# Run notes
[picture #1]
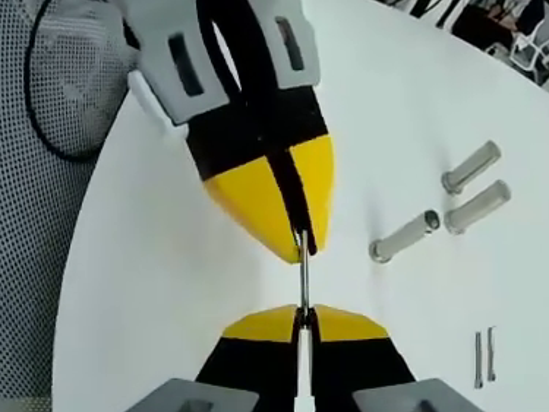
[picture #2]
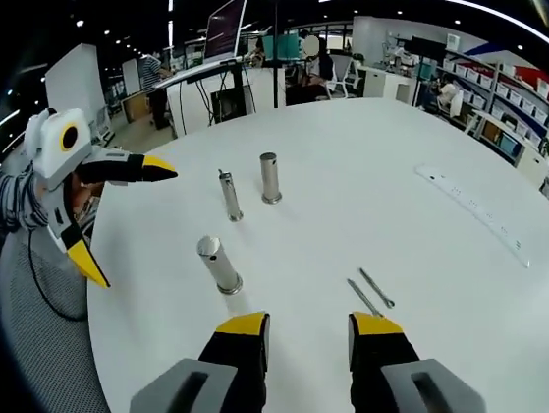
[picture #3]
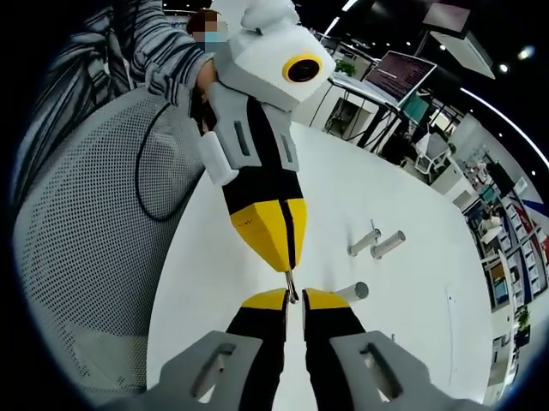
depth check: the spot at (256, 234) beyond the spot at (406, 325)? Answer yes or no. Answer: No
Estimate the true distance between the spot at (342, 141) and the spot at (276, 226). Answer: 48.9 cm
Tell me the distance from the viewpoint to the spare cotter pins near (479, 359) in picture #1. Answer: 19.5 cm
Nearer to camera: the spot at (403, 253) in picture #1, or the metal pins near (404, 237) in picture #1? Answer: The metal pins near (404, 237) in picture #1
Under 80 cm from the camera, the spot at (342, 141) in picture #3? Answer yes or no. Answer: Yes
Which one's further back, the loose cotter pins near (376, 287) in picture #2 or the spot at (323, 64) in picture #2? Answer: The spot at (323, 64) in picture #2
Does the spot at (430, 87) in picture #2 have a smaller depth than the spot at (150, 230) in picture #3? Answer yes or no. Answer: No
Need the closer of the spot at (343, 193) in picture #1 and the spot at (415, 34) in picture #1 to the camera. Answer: The spot at (343, 193) in picture #1
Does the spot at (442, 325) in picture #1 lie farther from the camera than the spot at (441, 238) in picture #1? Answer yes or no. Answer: No
